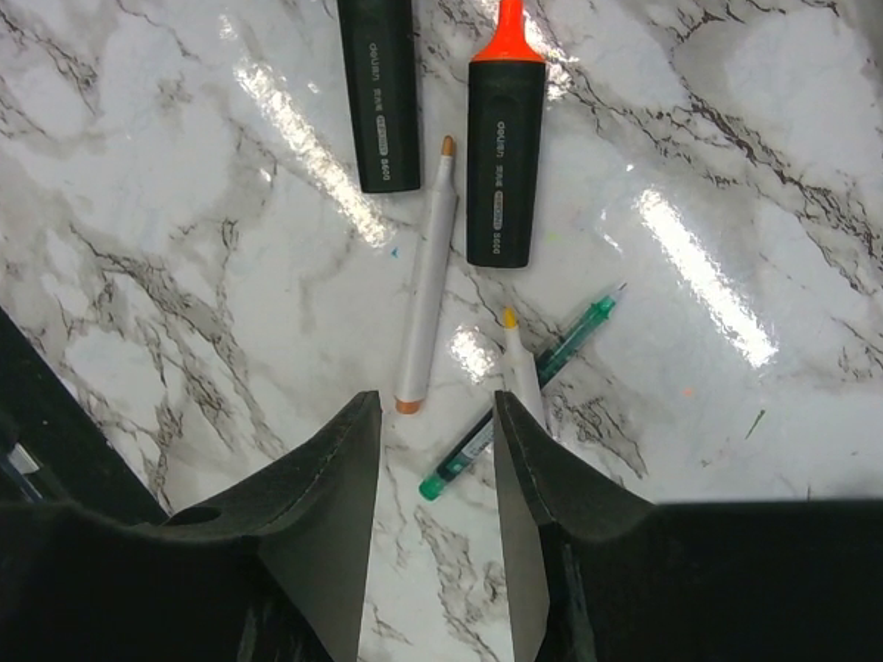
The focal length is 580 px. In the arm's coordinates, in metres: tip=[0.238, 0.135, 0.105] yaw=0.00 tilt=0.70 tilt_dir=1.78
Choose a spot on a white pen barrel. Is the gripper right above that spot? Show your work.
White pen barrel: at (428, 282)
Where the gripper would land: (483, 333)
Gap right in the image ≈ -0.021 m
Gap up in the image ≈ 0.022 m
Image right, in the arm's axes = (cos(yaw), sin(yaw)) = (cos(0.00), sin(0.00)) = (1.000, 0.000)
Image up, in the arm's axes = (-sin(yaw), cos(yaw)) = (0.000, 1.000)
Move = gap right × image right + gap up × image up = -0.021 × (1.000, 0.000) + 0.022 × (0.000, 1.000) = (-0.021, 0.022) m
Target = tip + move = (0.238, 0.135) + (-0.021, 0.022) = (0.217, 0.157) m
Distance to move = √((-0.021)² + 0.022²) = 0.030 m
Lined up (within 0.02 m)? 0.030 ≥ 0.02, so no
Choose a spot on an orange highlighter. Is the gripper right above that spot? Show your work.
Orange highlighter: at (506, 74)
Where the gripper would land: (483, 333)
Gap right in the image ≈ 0.011 m
Gap up in the image ≈ 0.096 m
Image right, in the arm's axes = (cos(yaw), sin(yaw)) = (cos(0.00), sin(0.00)) = (1.000, 0.000)
Image up, in the arm's axes = (-sin(yaw), cos(yaw)) = (0.000, 1.000)
Move = gap right × image right + gap up × image up = 0.011 × (1.000, 0.000) + 0.096 × (0.000, 1.000) = (0.011, 0.096) m
Target = tip + move = (0.238, 0.135) + (0.011, 0.096) = (0.249, 0.231) m
Distance to move = √(0.011² + 0.096²) = 0.097 m
Lined up (within 0.02 m)? 0.097 ≥ 0.02, so no
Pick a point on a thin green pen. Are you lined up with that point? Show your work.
Thin green pen: at (552, 361)
Where the gripper would land: (483, 333)
Gap right in the image ≈ 0.028 m
Gap up in the image ≈ -0.010 m
Image right, in the arm's axes = (cos(yaw), sin(yaw)) = (cos(0.00), sin(0.00)) = (1.000, 0.000)
Image up, in the arm's axes = (-sin(yaw), cos(yaw)) = (0.000, 1.000)
Move = gap right × image right + gap up × image up = 0.028 × (1.000, 0.000) + (-0.010) × (0.000, 1.000) = (0.028, -0.010) m
Target = tip + move = (0.238, 0.135) + (0.028, -0.010) = (0.266, 0.125) m
Distance to move = √(0.028² + (-0.010)²) = 0.030 m
Lined up (within 0.02 m)? 0.030 ≥ 0.02, so no
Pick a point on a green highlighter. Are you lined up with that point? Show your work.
Green highlighter: at (375, 5)
Where the gripper would land: (483, 333)
Gap right in the image ≈ -0.035 m
Gap up in the image ≈ 0.121 m
Image right, in the arm's axes = (cos(yaw), sin(yaw)) = (cos(0.00), sin(0.00)) = (1.000, 0.000)
Image up, in the arm's axes = (-sin(yaw), cos(yaw)) = (0.000, 1.000)
Move = gap right × image right + gap up × image up = -0.035 × (1.000, 0.000) + 0.121 × (0.000, 1.000) = (-0.035, 0.121) m
Target = tip + move = (0.238, 0.135) + (-0.035, 0.121) = (0.203, 0.256) m
Distance to move = √((-0.035)² + 0.121²) = 0.126 m
Lined up (within 0.02 m)? 0.126 ≥ 0.02, so no
